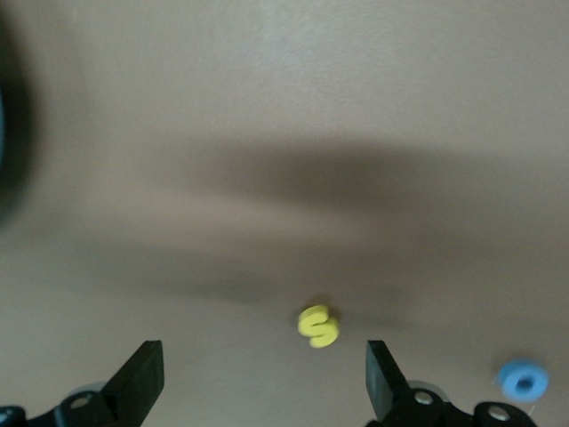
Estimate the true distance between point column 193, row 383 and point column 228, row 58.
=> 21.1 cm
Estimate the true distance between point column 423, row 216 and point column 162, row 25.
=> 16.5 cm
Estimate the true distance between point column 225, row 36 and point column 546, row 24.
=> 14.6 cm
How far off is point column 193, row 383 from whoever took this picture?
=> 24.0 cm
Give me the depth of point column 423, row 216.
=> 18.6 cm
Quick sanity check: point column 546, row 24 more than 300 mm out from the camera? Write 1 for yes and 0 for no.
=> 0
